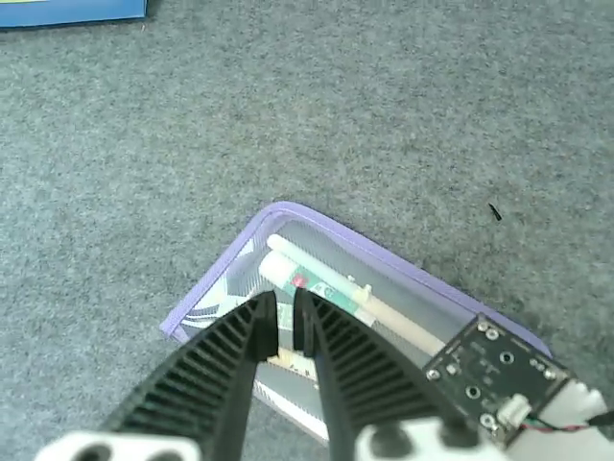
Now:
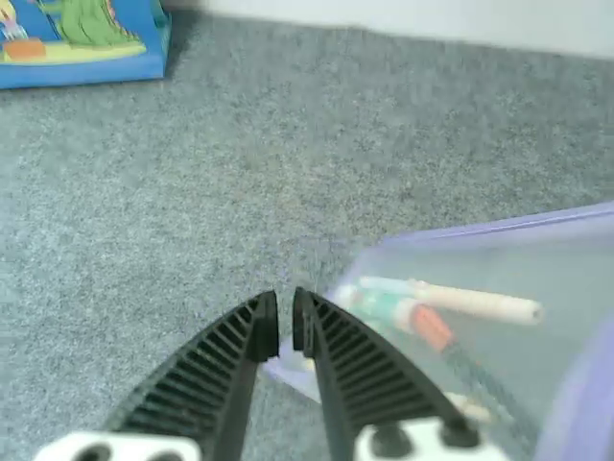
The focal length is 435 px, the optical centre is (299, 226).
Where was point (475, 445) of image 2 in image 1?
on the gripper
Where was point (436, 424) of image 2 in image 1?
on the gripper
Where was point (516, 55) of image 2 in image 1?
out of view
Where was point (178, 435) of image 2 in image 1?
on the gripper
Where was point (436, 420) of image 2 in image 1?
on the gripper
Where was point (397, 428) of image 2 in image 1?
on the gripper
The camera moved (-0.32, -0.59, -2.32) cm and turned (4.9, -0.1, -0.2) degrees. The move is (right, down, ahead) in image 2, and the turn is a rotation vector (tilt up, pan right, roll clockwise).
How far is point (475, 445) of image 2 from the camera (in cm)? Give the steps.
Same point in image 1: it moves with the camera, so can't triangulate
Depth ≈ 7.2 cm
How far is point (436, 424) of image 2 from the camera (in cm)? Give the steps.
Same point in image 1: it moves with the camera, so can't triangulate
Depth ≈ 7.7 cm
